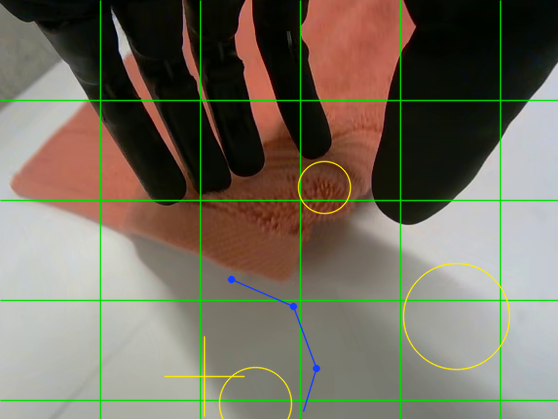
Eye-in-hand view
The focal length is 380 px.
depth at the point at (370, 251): 15.2 centimetres
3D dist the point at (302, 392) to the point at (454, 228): 8.2 centimetres
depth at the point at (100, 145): 30.8 centimetres
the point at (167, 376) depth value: 15.6 centimetres
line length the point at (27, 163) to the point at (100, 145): 9.6 centimetres
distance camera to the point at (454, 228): 14.6 centimetres
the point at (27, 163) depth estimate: 34.7 centimetres
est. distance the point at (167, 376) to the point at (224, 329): 3.0 centimetres
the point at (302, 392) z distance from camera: 13.1 centimetres
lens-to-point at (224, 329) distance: 15.8 centimetres
